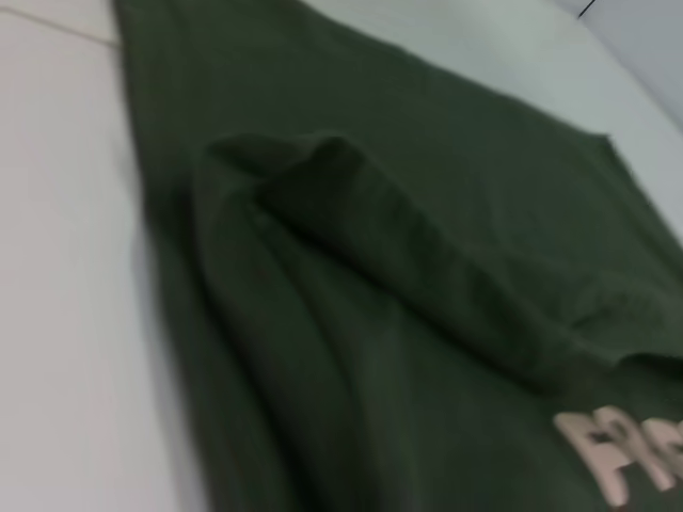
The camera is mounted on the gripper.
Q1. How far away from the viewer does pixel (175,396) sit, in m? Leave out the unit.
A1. 0.204

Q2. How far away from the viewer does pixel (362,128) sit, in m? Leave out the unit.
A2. 0.393

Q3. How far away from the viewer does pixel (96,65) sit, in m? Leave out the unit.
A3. 0.290

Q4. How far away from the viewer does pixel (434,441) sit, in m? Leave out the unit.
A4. 0.247

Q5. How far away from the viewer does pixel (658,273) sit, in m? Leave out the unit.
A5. 0.520

